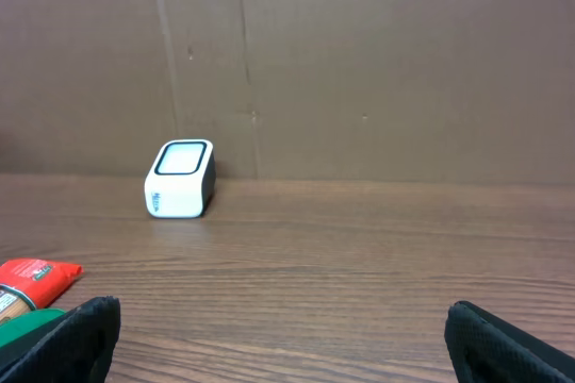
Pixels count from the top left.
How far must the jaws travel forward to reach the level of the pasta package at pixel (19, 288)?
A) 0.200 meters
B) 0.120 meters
A
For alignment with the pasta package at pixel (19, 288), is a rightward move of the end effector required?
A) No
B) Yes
A
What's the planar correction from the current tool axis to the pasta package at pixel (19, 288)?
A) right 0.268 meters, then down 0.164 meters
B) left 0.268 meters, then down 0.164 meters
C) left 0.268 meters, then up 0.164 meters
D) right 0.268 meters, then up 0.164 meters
B
